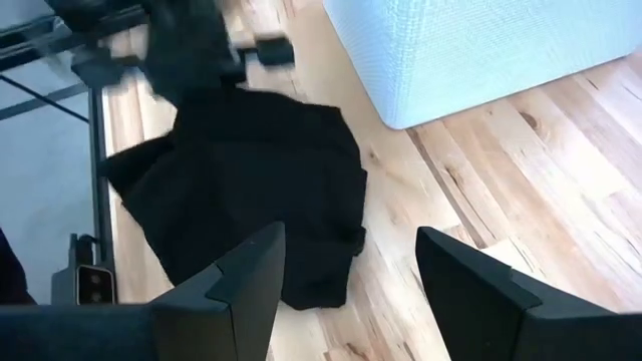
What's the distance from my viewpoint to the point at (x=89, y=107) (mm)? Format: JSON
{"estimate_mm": 469}
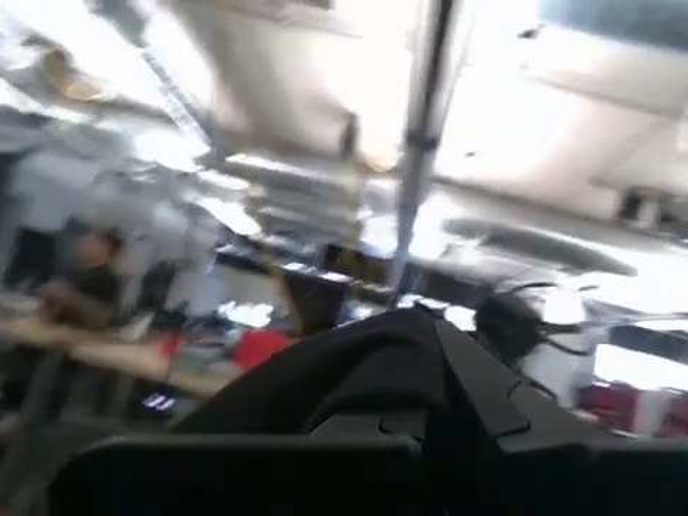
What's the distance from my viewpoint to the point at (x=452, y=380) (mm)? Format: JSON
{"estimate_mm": 74}
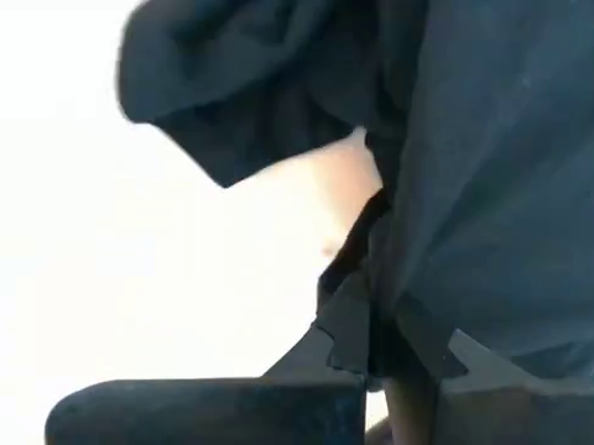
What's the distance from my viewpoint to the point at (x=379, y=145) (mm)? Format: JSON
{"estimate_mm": 163}
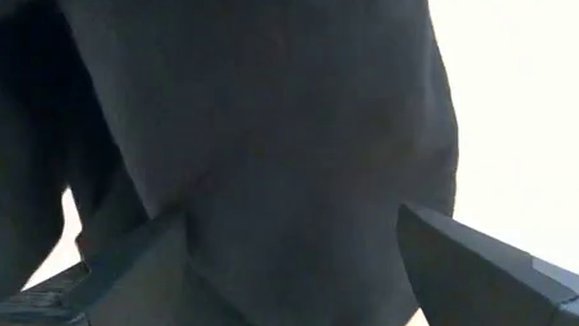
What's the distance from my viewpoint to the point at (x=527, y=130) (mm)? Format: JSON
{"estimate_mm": 270}
